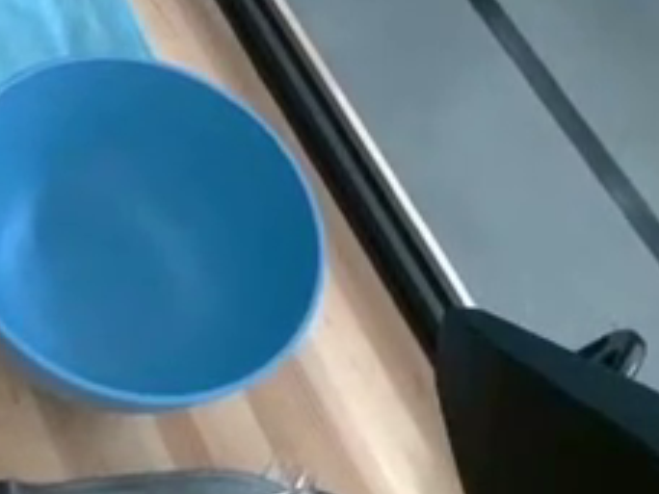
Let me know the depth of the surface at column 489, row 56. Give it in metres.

about 2.037 metres

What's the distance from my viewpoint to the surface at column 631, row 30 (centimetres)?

about 230.2 centimetres

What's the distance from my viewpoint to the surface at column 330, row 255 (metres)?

about 0.470 metres

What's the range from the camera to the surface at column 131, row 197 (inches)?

about 15.9 inches

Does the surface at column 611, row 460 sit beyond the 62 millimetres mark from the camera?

yep

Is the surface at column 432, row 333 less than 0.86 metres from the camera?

yep

